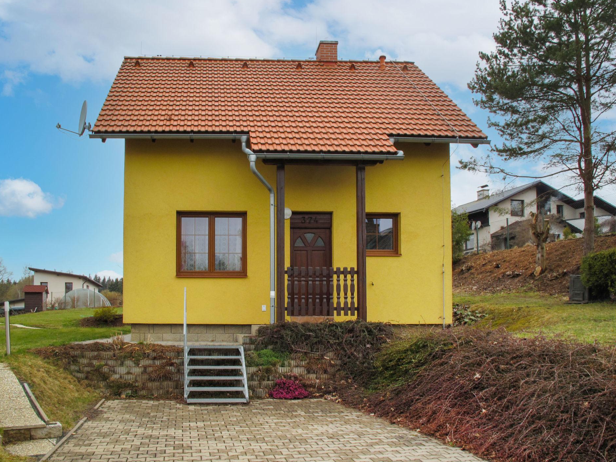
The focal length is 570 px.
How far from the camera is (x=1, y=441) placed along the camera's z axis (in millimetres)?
6607

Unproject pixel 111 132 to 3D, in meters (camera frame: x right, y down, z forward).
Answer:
(-4.02, -2.02, 11.55)

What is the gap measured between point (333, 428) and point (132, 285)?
6166 mm

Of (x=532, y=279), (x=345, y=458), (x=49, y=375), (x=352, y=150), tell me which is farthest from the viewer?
(x=532, y=279)

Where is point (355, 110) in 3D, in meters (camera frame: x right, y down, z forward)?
(1.11, -2.82, 13.26)

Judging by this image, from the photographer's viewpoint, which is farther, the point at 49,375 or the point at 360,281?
the point at 360,281

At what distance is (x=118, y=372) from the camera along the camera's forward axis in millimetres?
10149

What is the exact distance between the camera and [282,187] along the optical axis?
11.4m

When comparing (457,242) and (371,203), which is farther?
(457,242)

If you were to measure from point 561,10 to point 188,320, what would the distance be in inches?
589

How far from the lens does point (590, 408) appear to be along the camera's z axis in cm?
587

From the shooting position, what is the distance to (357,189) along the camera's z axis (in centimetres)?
1168

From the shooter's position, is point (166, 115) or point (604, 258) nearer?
point (166, 115)

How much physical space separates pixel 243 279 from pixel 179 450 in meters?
5.93

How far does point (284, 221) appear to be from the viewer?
1176 centimetres

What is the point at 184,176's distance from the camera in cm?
1223

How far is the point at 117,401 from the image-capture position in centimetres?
943

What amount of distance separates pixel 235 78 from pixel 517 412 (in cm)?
1080

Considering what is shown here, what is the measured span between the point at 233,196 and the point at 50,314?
1360cm

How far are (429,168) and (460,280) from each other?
13745mm

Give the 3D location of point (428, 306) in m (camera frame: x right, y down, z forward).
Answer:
(2.67, 1.67, 12.58)

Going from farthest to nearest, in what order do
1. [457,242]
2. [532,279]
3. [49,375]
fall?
[457,242] > [532,279] > [49,375]

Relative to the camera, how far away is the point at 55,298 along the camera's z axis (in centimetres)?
3763
